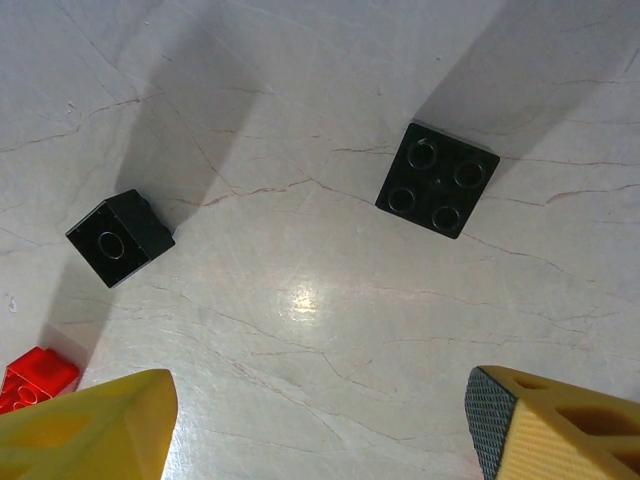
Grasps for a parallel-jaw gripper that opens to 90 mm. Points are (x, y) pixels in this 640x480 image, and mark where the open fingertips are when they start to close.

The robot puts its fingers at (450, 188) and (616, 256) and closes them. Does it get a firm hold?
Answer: No

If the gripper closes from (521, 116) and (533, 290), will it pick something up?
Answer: No

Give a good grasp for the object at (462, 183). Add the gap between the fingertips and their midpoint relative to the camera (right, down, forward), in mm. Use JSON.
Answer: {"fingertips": [[364, 147], [502, 202]], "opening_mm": 54, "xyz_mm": [44, -25, 145]}

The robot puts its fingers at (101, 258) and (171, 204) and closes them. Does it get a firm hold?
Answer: Yes

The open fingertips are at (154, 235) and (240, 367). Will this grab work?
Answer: No

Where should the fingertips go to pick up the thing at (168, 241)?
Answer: [[81, 172], [187, 289]]

